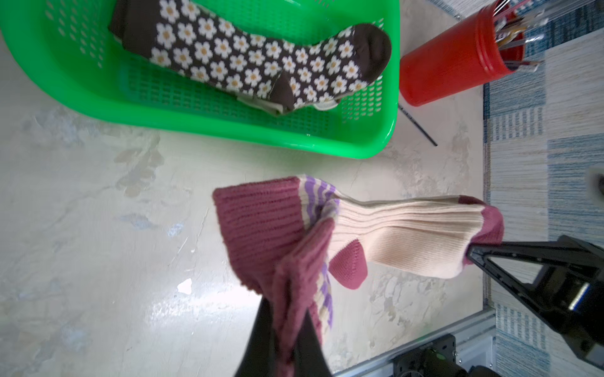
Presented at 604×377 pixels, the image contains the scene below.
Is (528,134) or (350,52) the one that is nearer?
(350,52)

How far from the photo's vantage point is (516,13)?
31.6 centimetres

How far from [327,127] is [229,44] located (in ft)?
0.588

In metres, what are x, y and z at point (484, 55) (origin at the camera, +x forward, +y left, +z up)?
(0.315, -0.288, 0.179)

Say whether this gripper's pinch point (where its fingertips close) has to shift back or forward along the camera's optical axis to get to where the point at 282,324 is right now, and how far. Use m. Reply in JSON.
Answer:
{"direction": "back", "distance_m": 0.028}

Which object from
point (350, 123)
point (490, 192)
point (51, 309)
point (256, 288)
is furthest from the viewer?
point (490, 192)

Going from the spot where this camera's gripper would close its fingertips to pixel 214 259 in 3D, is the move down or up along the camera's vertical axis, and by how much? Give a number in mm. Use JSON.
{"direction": "down", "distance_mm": 42}

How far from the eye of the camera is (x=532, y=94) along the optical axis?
546 millimetres

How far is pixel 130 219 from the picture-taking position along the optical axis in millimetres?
239

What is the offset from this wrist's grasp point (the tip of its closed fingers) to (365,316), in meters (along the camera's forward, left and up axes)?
(0.286, -0.132, -0.176)

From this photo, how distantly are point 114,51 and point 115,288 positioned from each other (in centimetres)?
24.4

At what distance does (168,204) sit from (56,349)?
0.543 ft

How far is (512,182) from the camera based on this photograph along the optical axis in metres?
0.573

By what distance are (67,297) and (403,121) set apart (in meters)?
0.560

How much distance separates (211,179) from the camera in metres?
0.276

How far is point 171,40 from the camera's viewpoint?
22.3 centimetres

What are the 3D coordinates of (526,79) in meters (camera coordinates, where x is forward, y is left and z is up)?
(0.556, -0.617, 0.257)

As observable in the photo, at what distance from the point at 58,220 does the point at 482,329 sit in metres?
0.871

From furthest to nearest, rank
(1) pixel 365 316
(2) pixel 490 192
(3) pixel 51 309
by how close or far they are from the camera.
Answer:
(2) pixel 490 192, (1) pixel 365 316, (3) pixel 51 309

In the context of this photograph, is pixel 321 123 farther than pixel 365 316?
No

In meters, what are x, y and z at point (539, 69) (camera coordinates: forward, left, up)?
(0.534, -0.628, 0.268)

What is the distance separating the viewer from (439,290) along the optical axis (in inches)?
18.75

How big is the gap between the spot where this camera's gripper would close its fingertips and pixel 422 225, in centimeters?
16.1

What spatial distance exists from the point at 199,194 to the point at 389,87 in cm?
29.0

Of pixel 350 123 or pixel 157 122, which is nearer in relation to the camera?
pixel 157 122

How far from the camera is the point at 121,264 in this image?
0.235m

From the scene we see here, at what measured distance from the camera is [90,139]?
0.226 metres
